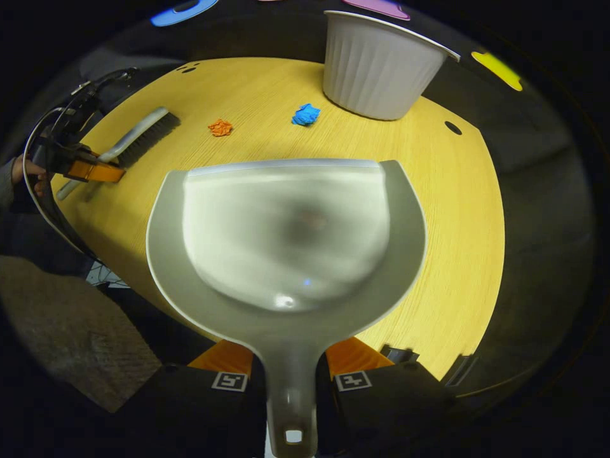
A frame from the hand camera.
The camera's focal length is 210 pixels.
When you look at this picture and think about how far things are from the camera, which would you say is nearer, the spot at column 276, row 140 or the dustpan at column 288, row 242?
dustpan at column 288, row 242

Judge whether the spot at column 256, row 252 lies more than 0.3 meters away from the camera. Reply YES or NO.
NO

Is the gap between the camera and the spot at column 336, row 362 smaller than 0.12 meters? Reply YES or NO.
YES

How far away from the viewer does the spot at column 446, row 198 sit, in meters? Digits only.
0.261

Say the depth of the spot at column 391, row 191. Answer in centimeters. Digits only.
15.8

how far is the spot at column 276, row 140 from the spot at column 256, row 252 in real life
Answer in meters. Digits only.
0.208

